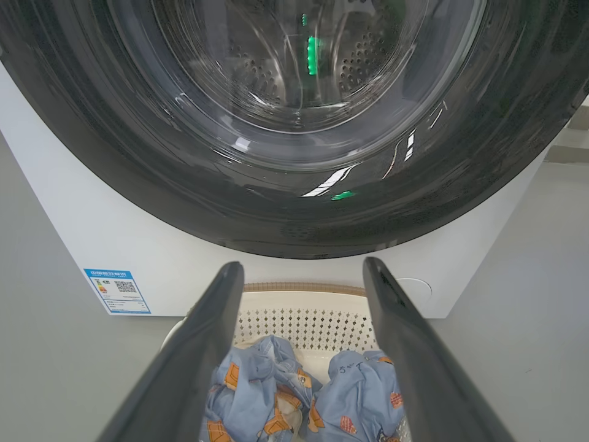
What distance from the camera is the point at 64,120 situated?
266mm

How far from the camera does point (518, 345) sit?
0.50m

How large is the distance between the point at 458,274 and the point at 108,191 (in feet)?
1.55

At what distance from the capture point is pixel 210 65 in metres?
0.30

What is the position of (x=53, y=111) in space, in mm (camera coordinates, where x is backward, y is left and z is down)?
(-260, 203, -93)

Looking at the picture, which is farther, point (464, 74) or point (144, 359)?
point (144, 359)

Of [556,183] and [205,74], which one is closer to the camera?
[205,74]

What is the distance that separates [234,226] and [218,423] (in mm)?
209

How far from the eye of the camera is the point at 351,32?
27.6 cm

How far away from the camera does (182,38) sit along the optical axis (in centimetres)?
28.0

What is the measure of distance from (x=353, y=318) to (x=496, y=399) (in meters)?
0.25

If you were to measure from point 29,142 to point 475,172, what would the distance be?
17.26 inches

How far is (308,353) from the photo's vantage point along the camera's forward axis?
1.569ft

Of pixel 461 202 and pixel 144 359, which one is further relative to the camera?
pixel 144 359

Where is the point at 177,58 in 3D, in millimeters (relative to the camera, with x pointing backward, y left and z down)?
(-288, 110, -154)

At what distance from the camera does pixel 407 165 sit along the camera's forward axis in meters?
0.29

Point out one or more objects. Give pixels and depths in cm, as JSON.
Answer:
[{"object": "washing machine door", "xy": [288, 209], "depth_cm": 32.0}, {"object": "blue label sticker", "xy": [116, 290], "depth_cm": 46.0}, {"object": "basket", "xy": [304, 318], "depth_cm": 45.2}]

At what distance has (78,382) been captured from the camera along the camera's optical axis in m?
0.44
